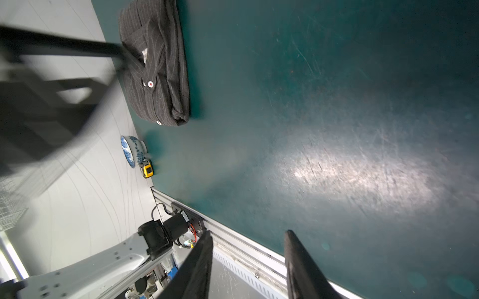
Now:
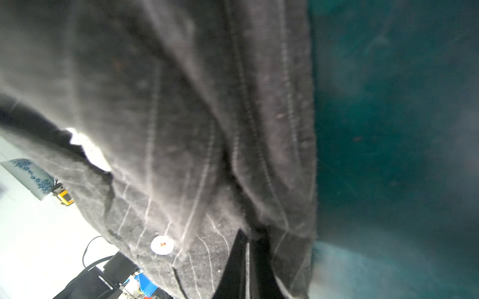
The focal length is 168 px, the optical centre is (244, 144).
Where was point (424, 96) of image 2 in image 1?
out of view
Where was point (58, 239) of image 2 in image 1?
[128, 209]
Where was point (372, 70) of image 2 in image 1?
out of view
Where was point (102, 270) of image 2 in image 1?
[162, 224]
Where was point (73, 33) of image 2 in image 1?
out of view
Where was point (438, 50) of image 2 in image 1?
out of view
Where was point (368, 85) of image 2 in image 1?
out of view
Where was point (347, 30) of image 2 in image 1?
out of view
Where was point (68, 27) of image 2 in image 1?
out of view
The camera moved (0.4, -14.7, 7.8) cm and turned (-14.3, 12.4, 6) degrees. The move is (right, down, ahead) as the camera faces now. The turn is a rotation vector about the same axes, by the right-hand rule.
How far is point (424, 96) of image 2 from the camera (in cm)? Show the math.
Same point in image 1: out of view, so can't triangulate
Estimated depth ~ 3.9 cm
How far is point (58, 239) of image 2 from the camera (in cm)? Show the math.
Same point in image 1: (128, 209)
Lens distortion: small, but non-square pixels can throw off triangulation
Estimated depth ~ 54.8 cm
